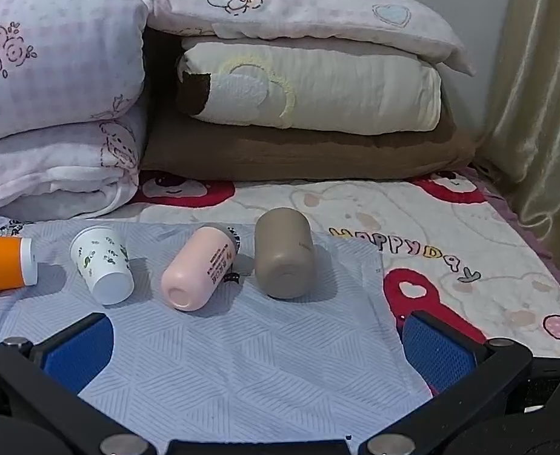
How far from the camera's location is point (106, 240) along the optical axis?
1.709 ft

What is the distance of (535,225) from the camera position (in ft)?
3.779

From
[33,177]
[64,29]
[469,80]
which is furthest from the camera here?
[469,80]

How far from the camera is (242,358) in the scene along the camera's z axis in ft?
1.569

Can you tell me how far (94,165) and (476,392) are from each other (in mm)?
644

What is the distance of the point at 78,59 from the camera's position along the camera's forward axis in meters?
0.542

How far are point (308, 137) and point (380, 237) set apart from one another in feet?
0.746

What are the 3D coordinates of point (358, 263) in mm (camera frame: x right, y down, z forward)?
(117, 53, 666)

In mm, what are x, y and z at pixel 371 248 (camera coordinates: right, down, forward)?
(146, 34, 707)

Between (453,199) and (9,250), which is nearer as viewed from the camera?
(9,250)

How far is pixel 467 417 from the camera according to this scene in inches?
2.56

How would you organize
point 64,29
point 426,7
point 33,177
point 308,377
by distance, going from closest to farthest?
point 308,377 → point 64,29 → point 33,177 → point 426,7

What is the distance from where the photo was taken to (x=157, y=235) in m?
0.639

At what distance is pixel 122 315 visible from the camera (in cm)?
50.4

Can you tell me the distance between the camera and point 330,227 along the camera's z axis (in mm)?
747

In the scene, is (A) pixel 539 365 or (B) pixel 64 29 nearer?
(A) pixel 539 365

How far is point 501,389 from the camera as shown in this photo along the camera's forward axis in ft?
0.237

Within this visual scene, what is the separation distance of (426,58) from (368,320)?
0.533 m

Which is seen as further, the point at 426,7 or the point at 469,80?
the point at 469,80

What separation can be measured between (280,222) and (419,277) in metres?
0.249

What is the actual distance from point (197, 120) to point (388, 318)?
1.546ft

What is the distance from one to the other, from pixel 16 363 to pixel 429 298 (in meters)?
0.628

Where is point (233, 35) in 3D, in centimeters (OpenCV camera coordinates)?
(-7.6, -32.2, 70.5)
